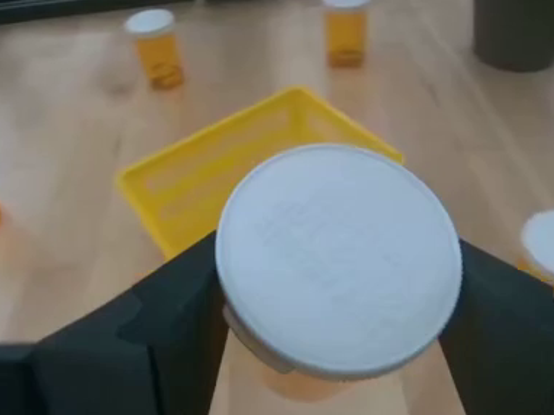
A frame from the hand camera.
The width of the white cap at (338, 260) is 4.6 centimeters.
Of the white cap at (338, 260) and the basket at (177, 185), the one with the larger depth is the basket.
